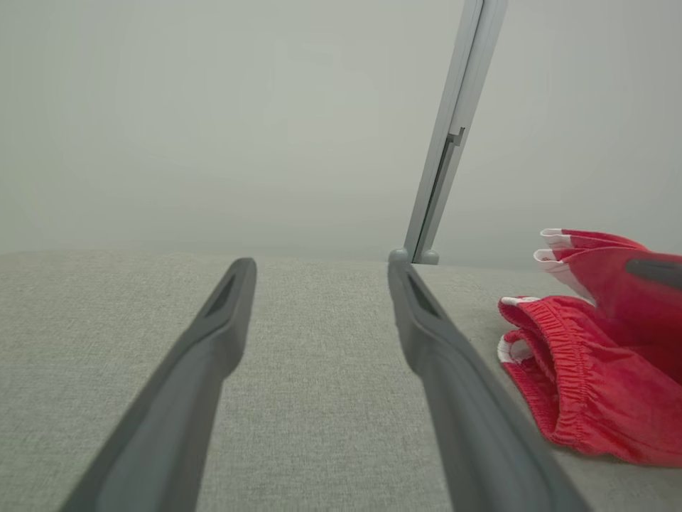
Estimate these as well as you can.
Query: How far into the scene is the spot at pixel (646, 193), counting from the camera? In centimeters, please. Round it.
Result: Close to 75 centimeters.
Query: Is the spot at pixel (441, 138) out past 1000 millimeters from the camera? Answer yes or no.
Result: no
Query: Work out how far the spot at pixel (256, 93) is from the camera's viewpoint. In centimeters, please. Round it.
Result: The camera is 58 centimeters from the spot at pixel (256, 93).
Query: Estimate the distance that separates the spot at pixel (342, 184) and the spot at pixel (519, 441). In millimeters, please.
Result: 638 millimeters
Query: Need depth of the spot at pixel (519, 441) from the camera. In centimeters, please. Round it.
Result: That's 6 centimeters.
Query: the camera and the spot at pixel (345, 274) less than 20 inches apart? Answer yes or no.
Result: yes
